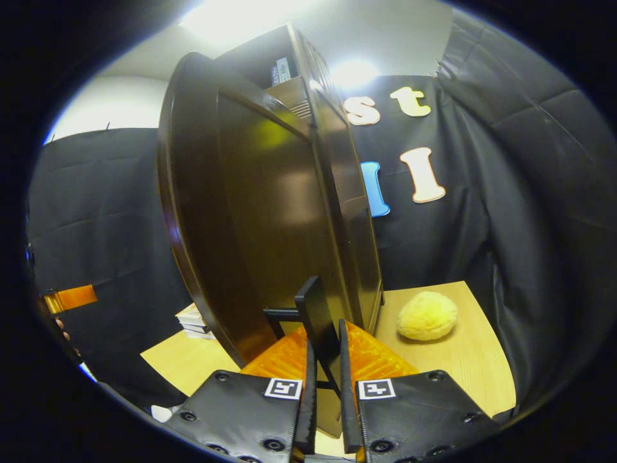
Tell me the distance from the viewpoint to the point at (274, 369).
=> around 7.2 cm
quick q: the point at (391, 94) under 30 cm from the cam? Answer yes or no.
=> no
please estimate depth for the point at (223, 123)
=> around 10.3 cm
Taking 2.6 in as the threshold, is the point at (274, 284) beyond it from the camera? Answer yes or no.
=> yes
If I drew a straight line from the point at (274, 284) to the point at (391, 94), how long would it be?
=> around 89.6 cm
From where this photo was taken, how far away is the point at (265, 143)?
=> around 14.0 cm
